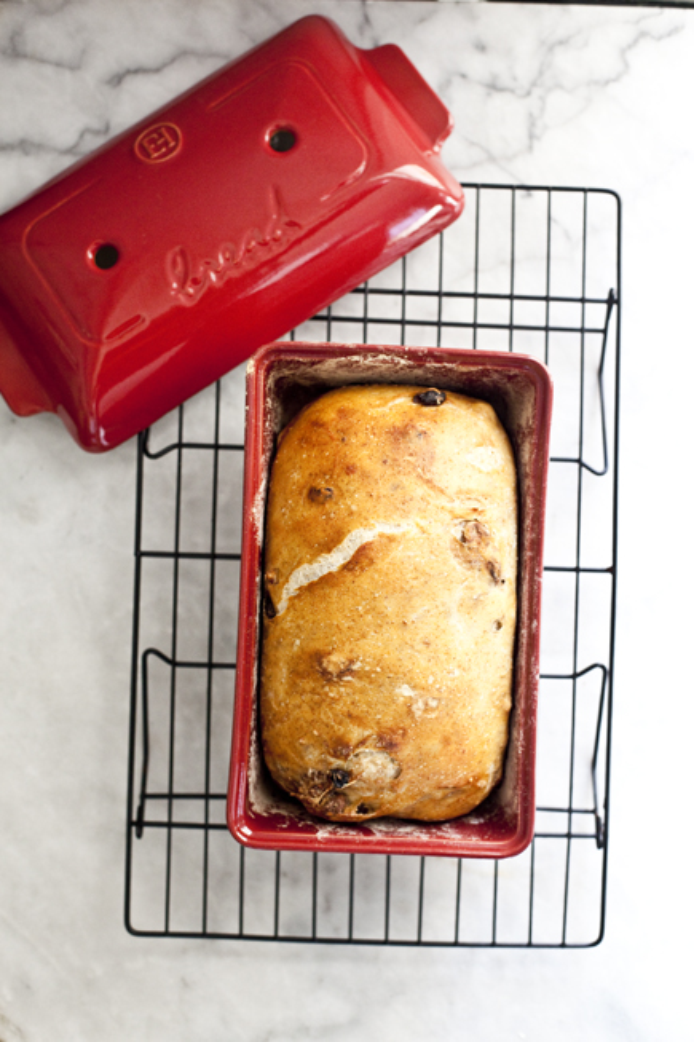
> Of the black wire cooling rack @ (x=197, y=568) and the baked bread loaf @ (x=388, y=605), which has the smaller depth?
The baked bread loaf.
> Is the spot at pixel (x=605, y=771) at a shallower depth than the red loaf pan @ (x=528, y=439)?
Nope.
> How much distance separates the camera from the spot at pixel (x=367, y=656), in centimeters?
48.3 cm.
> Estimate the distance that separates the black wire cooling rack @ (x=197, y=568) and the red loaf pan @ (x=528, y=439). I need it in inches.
8.7 in.
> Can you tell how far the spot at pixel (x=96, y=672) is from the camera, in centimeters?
63.4 cm.
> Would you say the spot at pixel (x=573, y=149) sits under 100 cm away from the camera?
Yep.
